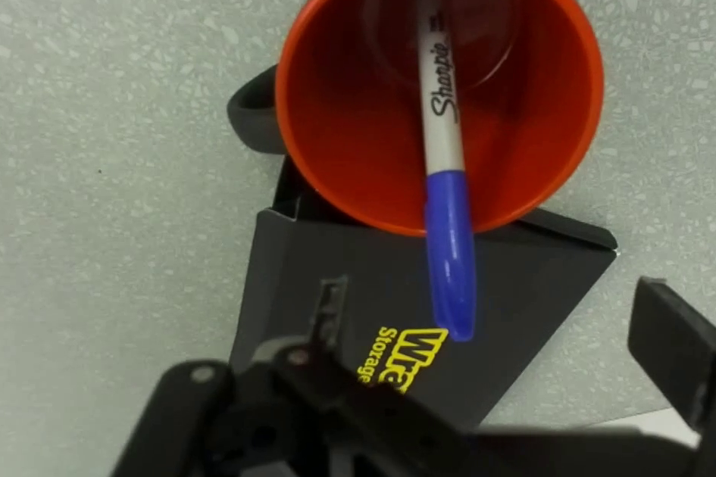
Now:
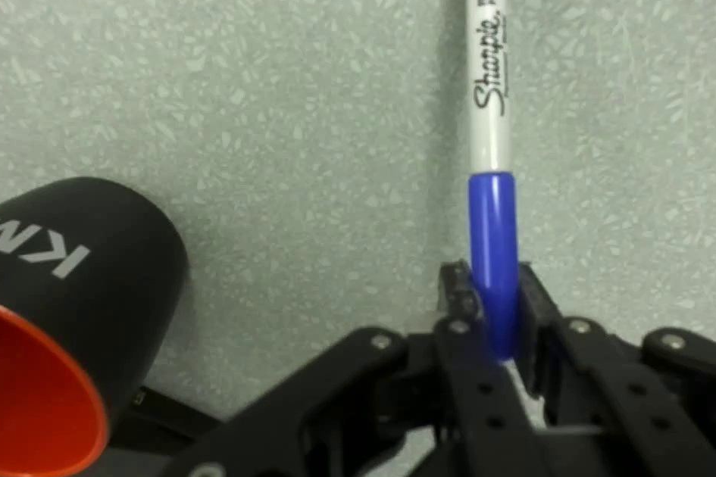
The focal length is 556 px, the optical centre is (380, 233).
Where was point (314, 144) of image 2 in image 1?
out of view
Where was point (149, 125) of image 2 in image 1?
out of view
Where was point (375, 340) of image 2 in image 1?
on the gripper
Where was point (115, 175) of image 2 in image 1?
out of view
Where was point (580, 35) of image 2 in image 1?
out of view
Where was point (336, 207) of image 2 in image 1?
out of view
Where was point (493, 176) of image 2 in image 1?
moved
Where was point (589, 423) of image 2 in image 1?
on the gripper
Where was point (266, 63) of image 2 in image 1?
out of view
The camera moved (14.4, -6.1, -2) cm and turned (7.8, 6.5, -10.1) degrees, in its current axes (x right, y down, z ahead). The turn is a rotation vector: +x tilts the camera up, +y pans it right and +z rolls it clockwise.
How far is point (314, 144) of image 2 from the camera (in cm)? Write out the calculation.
In image 1: out of view, so can't triangulate
Depth: about 21.3 cm
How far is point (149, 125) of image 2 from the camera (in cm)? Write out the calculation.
In image 1: out of view, so can't triangulate
Depth: about 21.6 cm
